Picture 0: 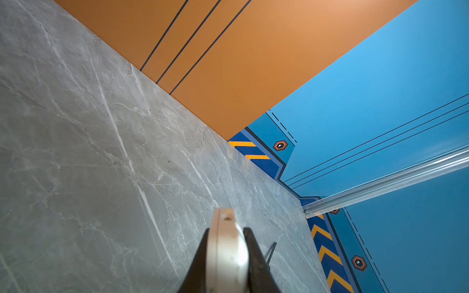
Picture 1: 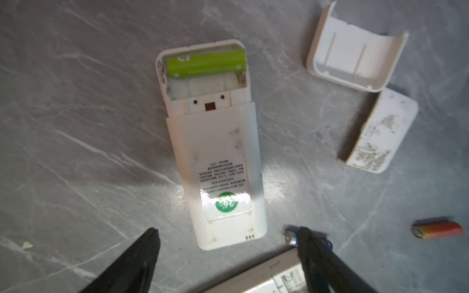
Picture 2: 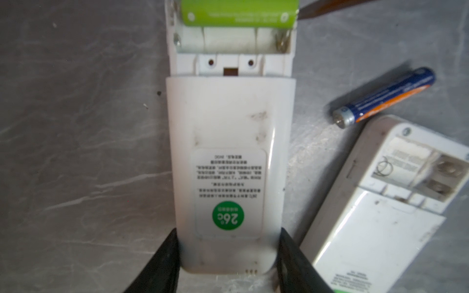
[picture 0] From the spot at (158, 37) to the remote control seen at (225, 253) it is 36.6 centimeters.
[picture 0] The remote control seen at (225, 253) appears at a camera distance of 6.6 centimeters.
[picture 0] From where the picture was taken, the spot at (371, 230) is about 63.6 centimeters away.
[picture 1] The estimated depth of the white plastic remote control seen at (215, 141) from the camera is 10.2 centimeters.
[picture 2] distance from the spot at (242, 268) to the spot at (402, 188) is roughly 9.3 centimeters
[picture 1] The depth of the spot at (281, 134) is 12.1 centimeters.
